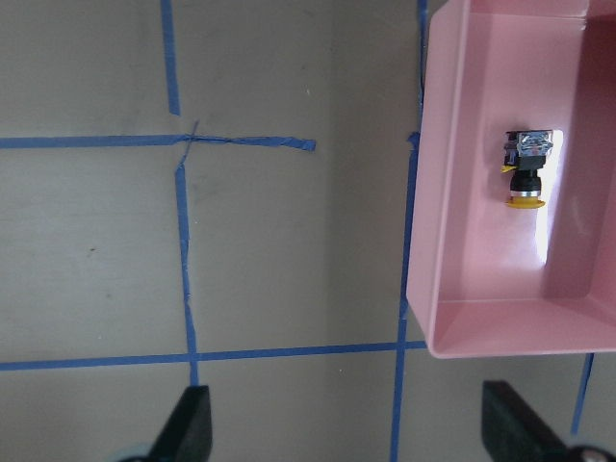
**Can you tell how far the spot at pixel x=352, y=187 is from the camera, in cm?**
about 46.1 centimetres

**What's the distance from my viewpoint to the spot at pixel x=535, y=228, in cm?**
about 48.9 centimetres

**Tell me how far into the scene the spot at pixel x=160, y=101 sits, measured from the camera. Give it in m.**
about 0.422 metres

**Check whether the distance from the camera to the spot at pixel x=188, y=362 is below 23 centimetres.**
no

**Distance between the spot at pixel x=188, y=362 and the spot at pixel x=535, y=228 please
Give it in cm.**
about 41.1 centimetres

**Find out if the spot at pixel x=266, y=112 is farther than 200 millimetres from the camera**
yes

